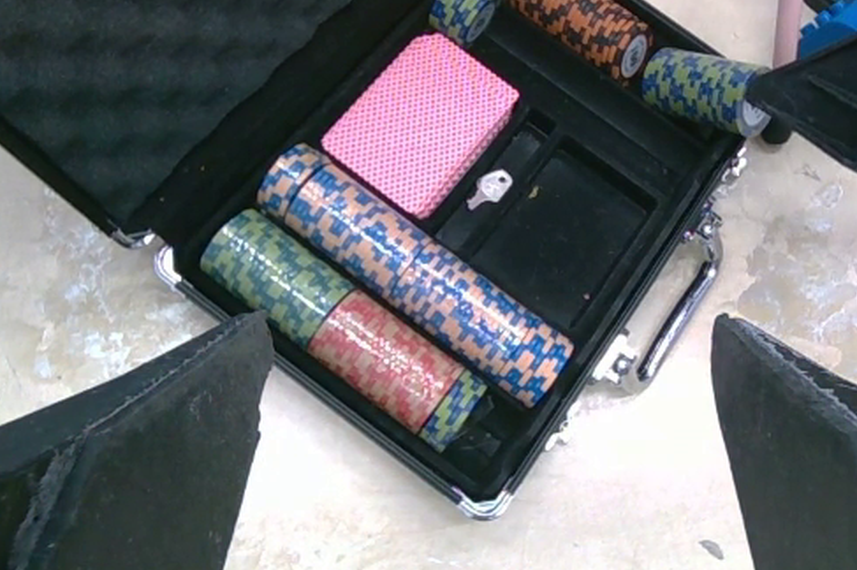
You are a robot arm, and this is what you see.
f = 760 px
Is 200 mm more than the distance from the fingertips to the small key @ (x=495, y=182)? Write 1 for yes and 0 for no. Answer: 0
